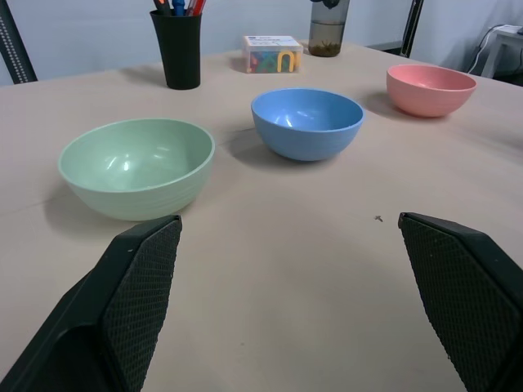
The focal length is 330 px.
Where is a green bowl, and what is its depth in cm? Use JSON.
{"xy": [133, 169], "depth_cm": 33.5}
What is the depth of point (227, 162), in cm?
36.5
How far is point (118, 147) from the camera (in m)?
0.330
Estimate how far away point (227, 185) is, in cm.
32.9
